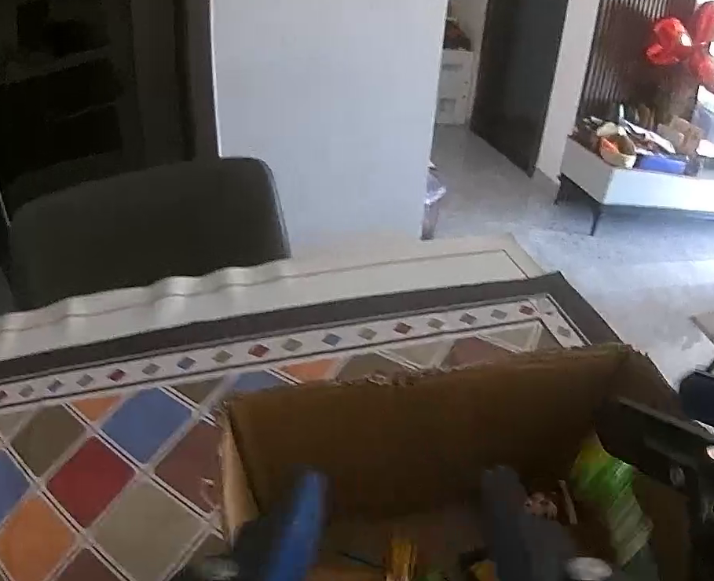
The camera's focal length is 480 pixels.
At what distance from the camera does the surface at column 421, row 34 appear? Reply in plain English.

The camera is separated from the surface at column 421, row 34 by 114.6 cm.

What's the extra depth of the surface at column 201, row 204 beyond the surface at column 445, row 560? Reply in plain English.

The surface at column 201, row 204 sits deeper in the scene than the surface at column 445, row 560, by 28.7 cm.

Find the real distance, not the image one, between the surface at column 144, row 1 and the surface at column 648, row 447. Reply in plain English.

The estimated distance from the surface at column 648, row 447 to the surface at column 144, row 1 is 143.5 cm.

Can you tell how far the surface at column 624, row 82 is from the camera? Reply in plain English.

The distance from the camera to the surface at column 624, row 82 is 208.3 cm.

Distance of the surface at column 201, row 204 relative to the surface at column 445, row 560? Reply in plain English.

Measured in 3D, the distance from the surface at column 445, row 560 to the surface at column 201, row 204 is 47.3 cm.

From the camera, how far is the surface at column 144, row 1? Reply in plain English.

The range from the camera to the surface at column 144, row 1 is 105.8 cm.

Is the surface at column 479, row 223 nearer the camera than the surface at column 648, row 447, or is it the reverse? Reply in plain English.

In the comparison between the surface at column 479, row 223 and the surface at column 648, row 447, the closer to the camera is the surface at column 648, row 447.

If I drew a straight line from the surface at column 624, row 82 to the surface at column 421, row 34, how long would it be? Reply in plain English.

distance from the surface at column 624, row 82 to the surface at column 421, row 34 is roughly 158.3 cm

